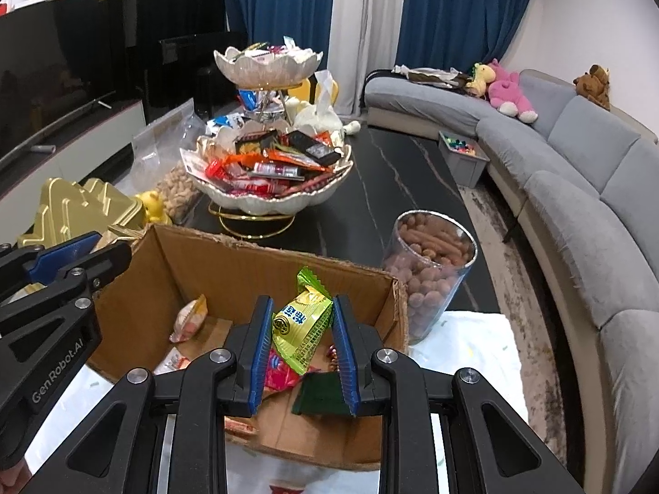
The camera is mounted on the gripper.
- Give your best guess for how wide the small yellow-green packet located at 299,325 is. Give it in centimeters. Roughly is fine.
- Roughly 2 cm.
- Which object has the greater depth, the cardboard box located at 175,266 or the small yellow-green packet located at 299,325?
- The cardboard box is further away.
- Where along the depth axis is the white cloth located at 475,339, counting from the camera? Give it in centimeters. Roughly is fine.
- About 31 cm from the camera.
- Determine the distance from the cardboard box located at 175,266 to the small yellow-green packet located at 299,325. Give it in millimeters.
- Around 211 mm.
